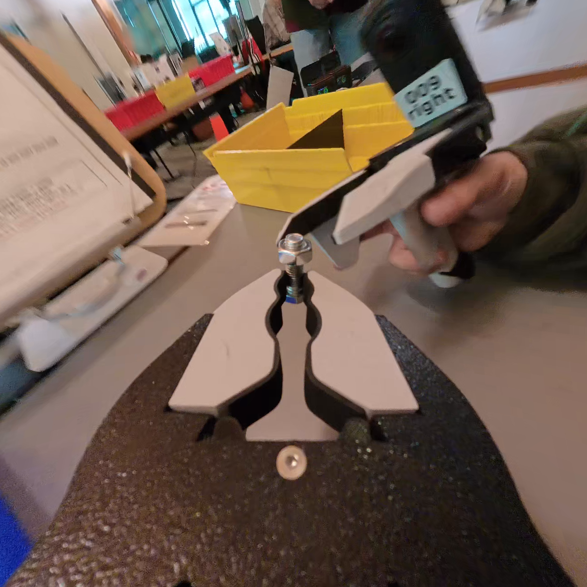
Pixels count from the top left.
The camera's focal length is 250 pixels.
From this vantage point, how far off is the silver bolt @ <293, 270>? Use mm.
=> 125 mm
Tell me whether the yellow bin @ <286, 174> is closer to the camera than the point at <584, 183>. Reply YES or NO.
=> NO
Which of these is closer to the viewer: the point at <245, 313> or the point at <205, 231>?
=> the point at <245, 313>
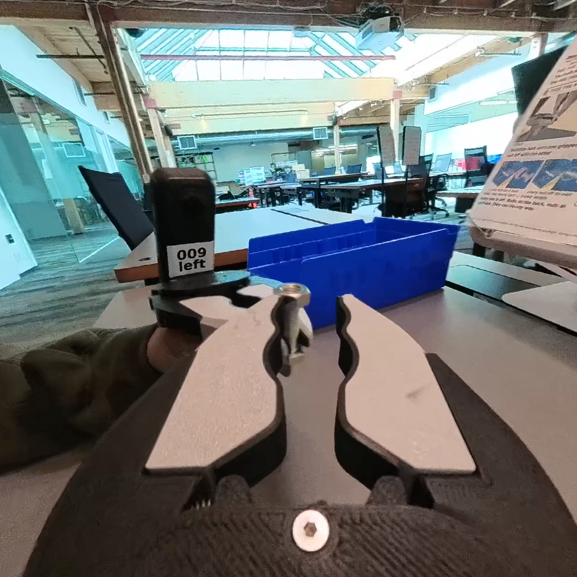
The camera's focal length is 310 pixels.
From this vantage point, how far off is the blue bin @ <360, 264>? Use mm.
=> 404 mm
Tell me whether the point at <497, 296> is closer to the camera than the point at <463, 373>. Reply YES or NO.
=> NO
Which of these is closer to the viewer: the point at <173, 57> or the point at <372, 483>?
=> the point at <372, 483>
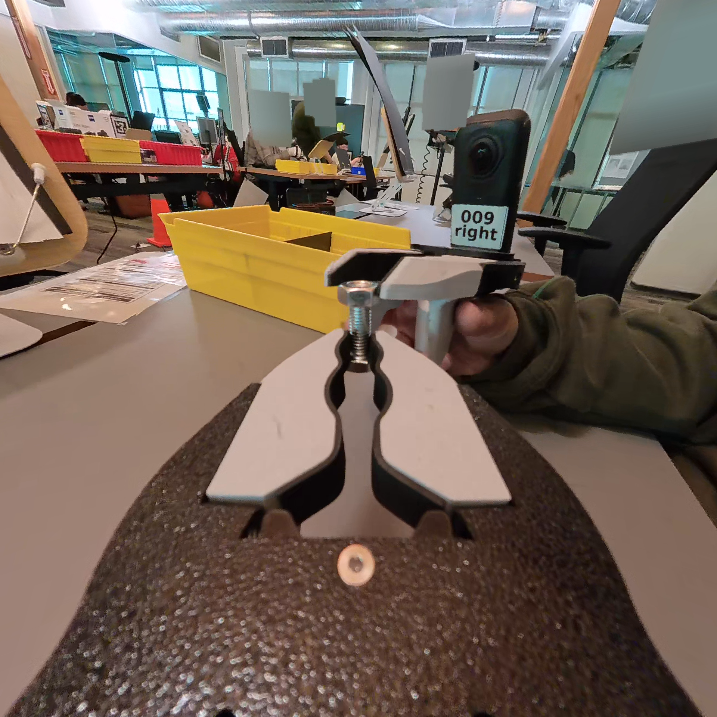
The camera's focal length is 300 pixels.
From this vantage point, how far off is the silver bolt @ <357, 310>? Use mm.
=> 124 mm
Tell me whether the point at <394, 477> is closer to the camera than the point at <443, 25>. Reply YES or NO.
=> YES
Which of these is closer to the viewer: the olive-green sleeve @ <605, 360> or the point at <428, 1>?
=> the olive-green sleeve @ <605, 360>
